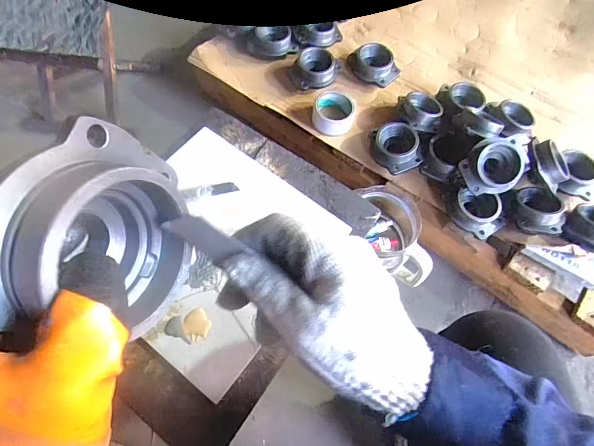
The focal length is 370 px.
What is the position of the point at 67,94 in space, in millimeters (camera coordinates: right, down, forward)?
(-633, -354, 1025)

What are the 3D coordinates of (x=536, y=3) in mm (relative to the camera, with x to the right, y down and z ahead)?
(731, -668, 1135)

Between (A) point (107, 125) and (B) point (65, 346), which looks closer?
(B) point (65, 346)

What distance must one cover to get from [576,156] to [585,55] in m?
0.453

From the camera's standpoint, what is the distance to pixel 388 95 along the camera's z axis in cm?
92.5

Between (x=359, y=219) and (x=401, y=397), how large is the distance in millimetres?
421

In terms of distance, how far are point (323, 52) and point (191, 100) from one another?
0.442 meters

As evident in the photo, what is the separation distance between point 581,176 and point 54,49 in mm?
1185

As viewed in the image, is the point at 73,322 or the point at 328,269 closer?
the point at 73,322

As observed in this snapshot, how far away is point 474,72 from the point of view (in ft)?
3.277

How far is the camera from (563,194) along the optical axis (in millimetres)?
818

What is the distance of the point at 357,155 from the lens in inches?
33.31

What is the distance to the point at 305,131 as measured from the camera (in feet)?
2.958

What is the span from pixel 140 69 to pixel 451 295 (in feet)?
3.397

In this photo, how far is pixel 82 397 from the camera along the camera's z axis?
138 millimetres

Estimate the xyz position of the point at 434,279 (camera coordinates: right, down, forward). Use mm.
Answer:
(319, 131, 862)

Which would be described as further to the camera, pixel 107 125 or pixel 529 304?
pixel 529 304

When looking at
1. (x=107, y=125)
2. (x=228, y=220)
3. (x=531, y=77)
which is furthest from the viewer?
(x=531, y=77)

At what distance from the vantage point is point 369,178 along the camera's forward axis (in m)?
0.859

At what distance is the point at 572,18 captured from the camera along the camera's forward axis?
110.9 centimetres

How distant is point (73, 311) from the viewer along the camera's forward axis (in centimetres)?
14.1

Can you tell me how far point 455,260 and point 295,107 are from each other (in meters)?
0.520

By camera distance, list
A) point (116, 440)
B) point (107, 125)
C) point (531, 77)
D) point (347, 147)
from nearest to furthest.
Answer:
point (107, 125) → point (116, 440) → point (347, 147) → point (531, 77)
